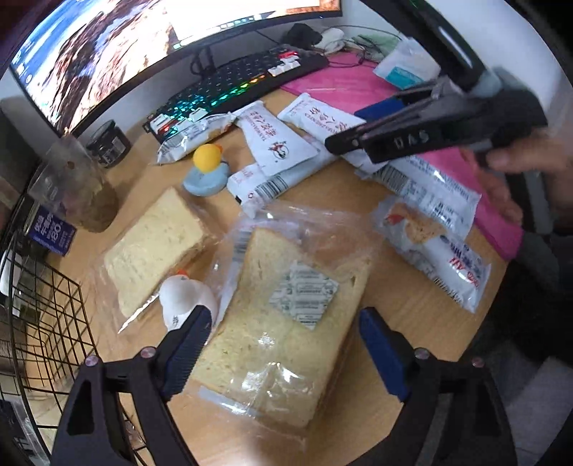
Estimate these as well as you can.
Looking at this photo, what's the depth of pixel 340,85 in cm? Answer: ~25.8 centimetres
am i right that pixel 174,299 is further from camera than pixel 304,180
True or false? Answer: false
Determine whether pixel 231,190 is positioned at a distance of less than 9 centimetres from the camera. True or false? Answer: false
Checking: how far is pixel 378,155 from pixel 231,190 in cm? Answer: ~13.0 centimetres
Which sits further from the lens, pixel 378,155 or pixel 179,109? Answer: pixel 179,109
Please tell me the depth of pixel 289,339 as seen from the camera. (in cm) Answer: ~11.3 centimetres
